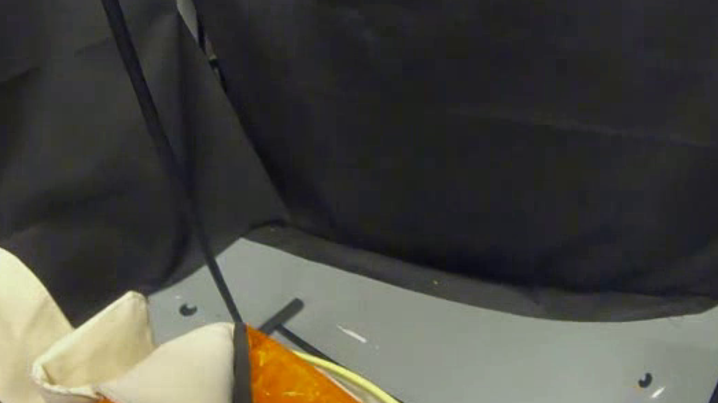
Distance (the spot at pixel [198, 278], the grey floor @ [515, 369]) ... 85 cm
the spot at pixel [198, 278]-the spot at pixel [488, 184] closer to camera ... The spot at pixel [488, 184]
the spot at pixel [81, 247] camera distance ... 89 cm
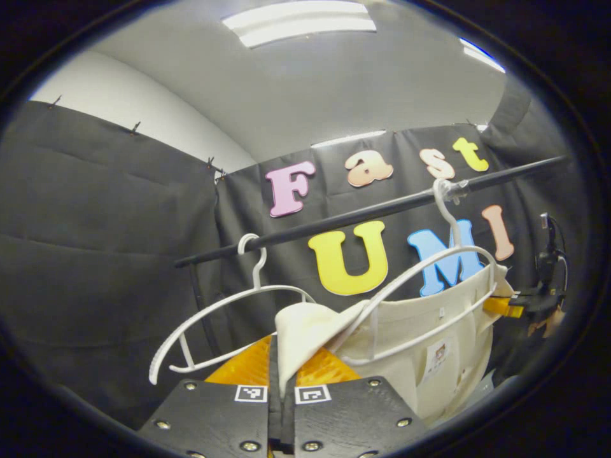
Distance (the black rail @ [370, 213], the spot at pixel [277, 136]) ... 269 cm
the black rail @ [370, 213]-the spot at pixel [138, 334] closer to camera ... The black rail @ [370, 213]
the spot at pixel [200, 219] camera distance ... 100 cm
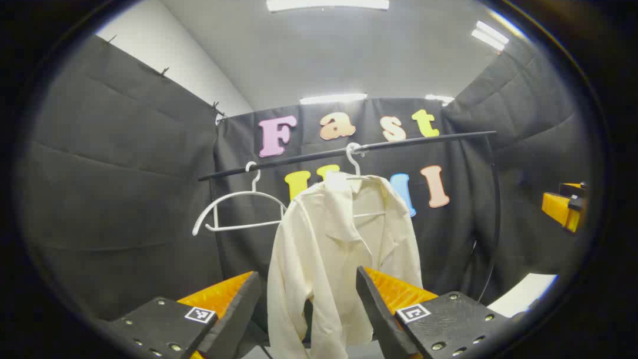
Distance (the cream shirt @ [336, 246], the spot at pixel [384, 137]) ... 104 cm
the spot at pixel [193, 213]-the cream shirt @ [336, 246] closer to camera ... The cream shirt @ [336, 246]
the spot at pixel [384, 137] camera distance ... 120 cm
